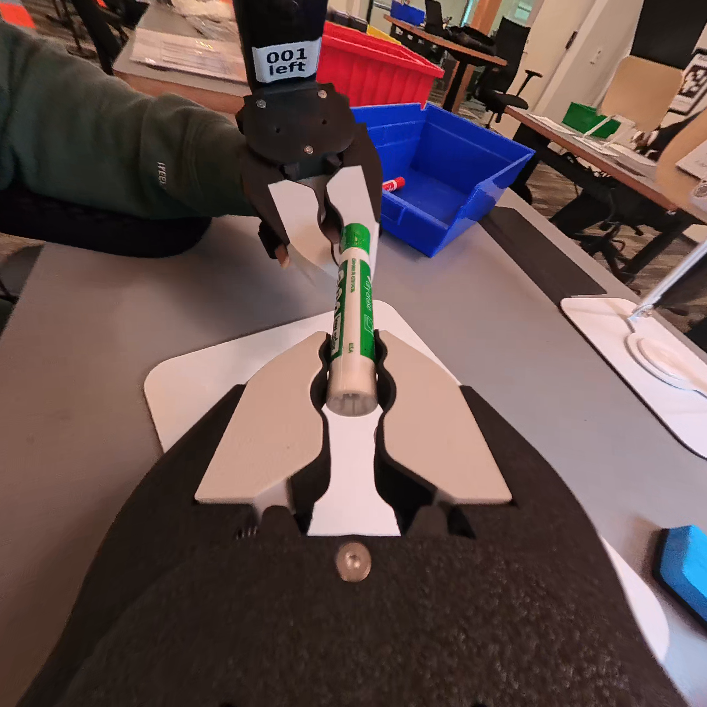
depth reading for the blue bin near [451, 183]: 58.0 centimeters
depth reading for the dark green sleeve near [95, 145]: 25.2 centimeters
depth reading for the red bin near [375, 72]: 64.4 centimeters
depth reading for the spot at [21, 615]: 13.2 centimeters
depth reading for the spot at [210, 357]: 23.1 centimeters
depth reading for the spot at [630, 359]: 35.4 centimeters
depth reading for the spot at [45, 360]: 20.3 centimeters
